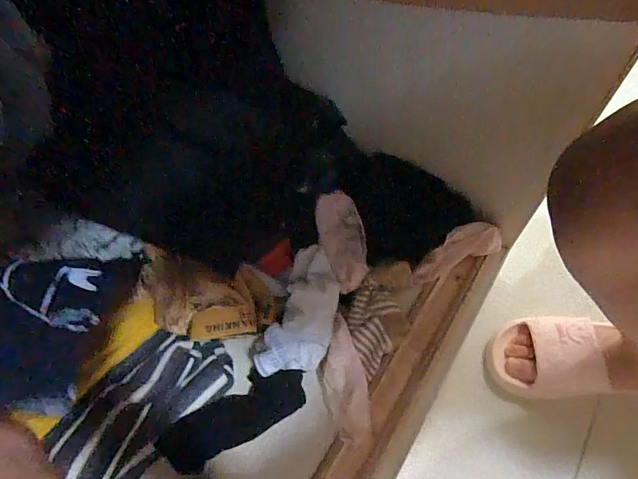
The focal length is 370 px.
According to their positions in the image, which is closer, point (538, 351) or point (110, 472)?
point (110, 472)

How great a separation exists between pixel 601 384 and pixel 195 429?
498mm

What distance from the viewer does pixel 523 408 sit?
487 mm

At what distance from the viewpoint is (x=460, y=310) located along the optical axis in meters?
0.452

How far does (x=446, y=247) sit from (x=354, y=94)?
22.3 cm

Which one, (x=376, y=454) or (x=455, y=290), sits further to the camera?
(x=455, y=290)

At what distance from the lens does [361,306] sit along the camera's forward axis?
0.443m

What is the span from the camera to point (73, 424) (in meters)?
0.392

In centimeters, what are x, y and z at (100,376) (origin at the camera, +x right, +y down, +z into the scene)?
(-23.5, 14.9, 42.1)

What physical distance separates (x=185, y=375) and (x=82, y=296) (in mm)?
142

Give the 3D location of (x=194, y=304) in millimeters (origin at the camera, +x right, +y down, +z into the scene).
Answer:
(-140, 74, 433)

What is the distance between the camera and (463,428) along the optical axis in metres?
0.489

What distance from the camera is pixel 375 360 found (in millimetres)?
421

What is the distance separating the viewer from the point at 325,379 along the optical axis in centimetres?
41.0

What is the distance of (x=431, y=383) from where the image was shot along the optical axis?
1.364ft

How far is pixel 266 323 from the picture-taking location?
1.415 ft

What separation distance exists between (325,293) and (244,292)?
0.307 feet

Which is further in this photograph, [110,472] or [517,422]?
[517,422]

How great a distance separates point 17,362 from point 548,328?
0.623m

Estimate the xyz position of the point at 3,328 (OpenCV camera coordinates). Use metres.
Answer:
(-0.307, 0.087, 0.386)

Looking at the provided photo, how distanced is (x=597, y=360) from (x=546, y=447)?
135 mm
